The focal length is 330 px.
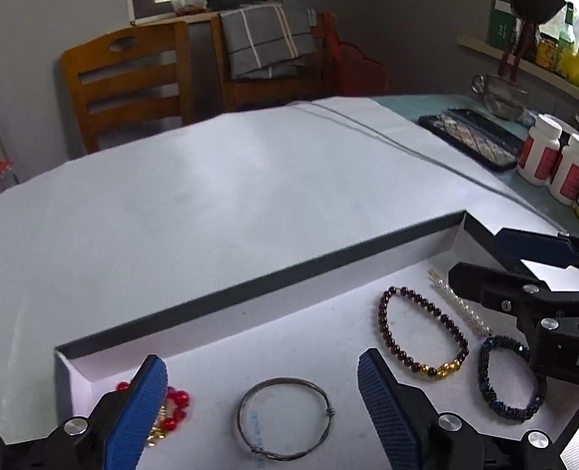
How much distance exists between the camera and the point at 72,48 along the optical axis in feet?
2.50

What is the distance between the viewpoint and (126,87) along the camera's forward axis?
897 mm

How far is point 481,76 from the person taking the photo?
58.2 cm

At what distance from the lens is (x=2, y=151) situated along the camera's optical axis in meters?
0.77

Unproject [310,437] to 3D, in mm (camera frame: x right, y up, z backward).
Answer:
(12, -102, -146)

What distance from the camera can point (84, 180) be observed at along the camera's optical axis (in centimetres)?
34.7

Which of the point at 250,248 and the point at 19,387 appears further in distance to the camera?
the point at 250,248

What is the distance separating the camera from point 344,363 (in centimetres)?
18.0

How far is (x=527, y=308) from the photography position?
0.365 ft

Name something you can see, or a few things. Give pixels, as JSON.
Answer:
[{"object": "pearl hair clip", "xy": [464, 306]}, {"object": "blue-black beaded bracelet", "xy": [510, 378]}]

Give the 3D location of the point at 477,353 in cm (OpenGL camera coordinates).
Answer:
(12.5, -7.3, -18.3)

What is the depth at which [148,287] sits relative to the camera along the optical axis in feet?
0.73

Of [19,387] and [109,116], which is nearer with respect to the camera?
[19,387]

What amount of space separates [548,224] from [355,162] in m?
0.24

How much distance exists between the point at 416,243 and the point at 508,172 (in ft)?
0.93

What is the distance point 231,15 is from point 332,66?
36.9 cm

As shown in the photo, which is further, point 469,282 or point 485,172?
point 485,172

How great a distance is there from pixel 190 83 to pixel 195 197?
808 mm
